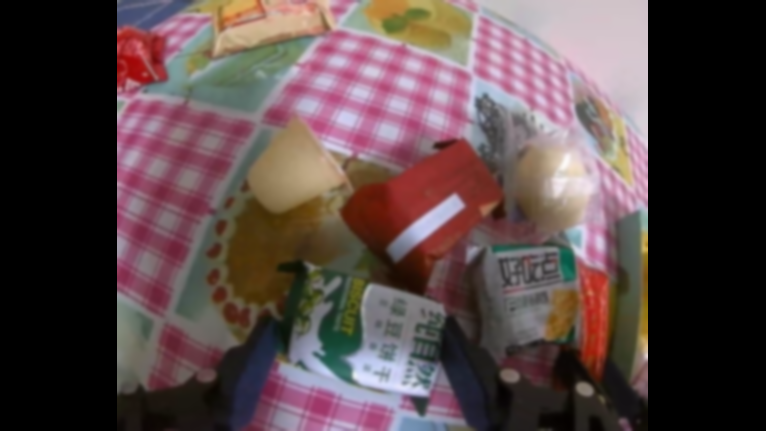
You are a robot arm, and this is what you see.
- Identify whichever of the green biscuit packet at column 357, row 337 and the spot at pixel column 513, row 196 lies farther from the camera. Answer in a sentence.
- Between the spot at pixel column 513, row 196 and the green biscuit packet at column 357, row 337, the one that lies farther from the camera is the spot at pixel column 513, row 196.
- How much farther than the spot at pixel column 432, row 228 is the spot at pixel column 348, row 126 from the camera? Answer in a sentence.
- The depth offset of the spot at pixel column 348, row 126 relative to the spot at pixel column 432, row 228 is 0.04 metres.
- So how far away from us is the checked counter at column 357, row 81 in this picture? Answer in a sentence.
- The z-distance from the camera to the checked counter at column 357, row 81 is 0.18 metres.
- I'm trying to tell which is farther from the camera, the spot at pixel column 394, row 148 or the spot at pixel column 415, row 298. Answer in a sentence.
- Comparing how far the spot at pixel column 394, row 148 and the spot at pixel column 415, row 298 are from the camera, the farther is the spot at pixel column 394, row 148.
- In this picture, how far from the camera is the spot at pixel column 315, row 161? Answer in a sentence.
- The distance between the lens and the spot at pixel column 315, row 161 is 0.11 metres.
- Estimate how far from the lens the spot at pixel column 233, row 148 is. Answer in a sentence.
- The camera sees the spot at pixel column 233, row 148 at a depth of 0.14 metres.
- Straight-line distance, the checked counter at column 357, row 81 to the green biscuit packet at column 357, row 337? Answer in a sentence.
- The segment joining the checked counter at column 357, row 81 and the green biscuit packet at column 357, row 337 has a length of 0.16 metres.
